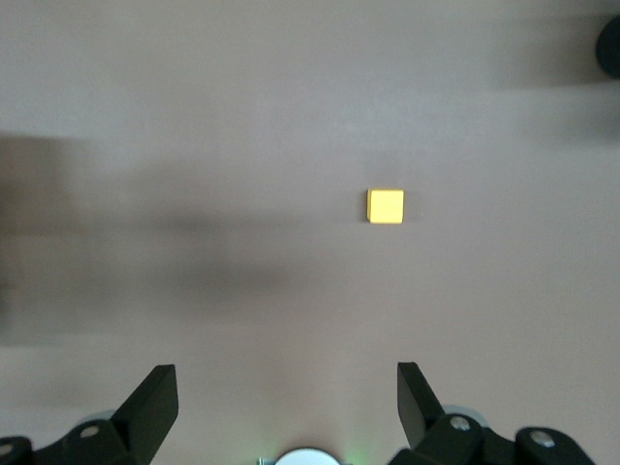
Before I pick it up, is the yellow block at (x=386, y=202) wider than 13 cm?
No
